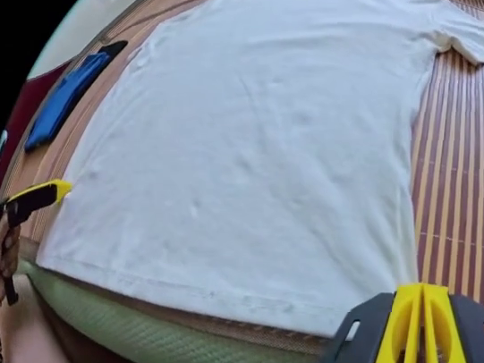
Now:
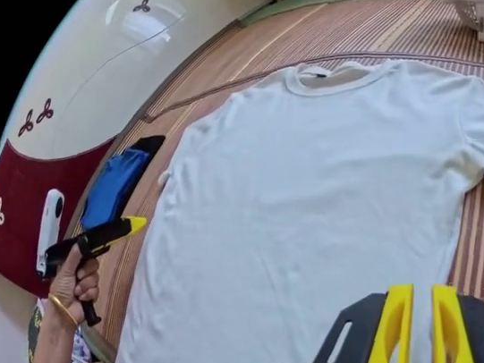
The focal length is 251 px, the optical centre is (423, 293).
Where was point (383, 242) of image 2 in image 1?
[369, 67]
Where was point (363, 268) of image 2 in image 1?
[350, 80]
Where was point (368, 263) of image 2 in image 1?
[354, 77]
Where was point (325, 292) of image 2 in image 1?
[309, 94]
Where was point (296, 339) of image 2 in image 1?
[271, 129]
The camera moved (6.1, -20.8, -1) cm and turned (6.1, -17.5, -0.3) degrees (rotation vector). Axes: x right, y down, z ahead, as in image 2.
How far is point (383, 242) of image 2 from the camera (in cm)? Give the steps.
Same point in image 1: (369, 67)
Lens distortion: too large to triangulate
Estimated depth ≈ 29.7 cm
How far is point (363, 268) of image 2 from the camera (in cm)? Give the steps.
Same point in image 1: (350, 80)
Lens distortion: too large to triangulate
Estimated depth ≈ 29.1 cm
